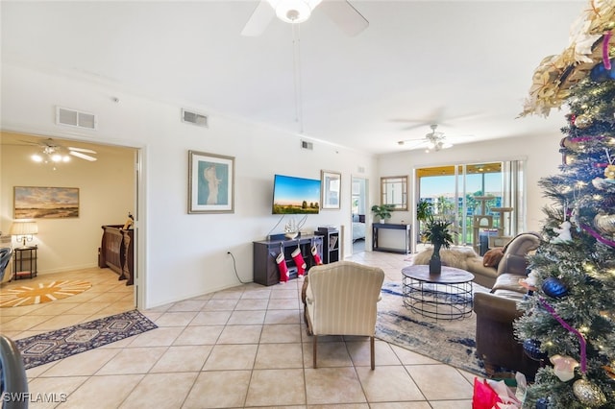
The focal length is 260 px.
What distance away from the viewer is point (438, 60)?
2.52 metres

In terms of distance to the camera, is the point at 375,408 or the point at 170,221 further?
the point at 170,221

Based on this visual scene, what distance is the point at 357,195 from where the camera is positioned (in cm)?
861

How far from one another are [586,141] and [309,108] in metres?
3.15

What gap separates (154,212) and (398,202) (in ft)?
20.0

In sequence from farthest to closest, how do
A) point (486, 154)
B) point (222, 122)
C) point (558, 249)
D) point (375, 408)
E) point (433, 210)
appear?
1. point (433, 210)
2. point (486, 154)
3. point (222, 122)
4. point (375, 408)
5. point (558, 249)

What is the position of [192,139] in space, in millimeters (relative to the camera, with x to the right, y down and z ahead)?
(-1669, -943, 3742)

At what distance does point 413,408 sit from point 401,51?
286 centimetres

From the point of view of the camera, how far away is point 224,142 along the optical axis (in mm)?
4094

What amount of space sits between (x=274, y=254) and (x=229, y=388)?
2.50 metres

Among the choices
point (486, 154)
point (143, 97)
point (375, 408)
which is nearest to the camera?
point (375, 408)

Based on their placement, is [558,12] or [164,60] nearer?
[558,12]

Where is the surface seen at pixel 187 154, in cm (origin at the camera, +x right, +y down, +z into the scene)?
(-171, -72, 367)

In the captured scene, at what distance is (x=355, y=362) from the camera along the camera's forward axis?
7.36ft

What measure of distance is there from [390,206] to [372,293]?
18.5ft

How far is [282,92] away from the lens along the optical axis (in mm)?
3248

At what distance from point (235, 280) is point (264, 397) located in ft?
8.62

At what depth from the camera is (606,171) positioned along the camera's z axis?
0.99 m

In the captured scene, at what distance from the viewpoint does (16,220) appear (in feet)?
15.4

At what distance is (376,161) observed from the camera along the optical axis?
7641 millimetres

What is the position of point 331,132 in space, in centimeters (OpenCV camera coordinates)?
(47, -142, 511)

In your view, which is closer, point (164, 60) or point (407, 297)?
point (164, 60)

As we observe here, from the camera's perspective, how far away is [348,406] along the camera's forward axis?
5.74ft
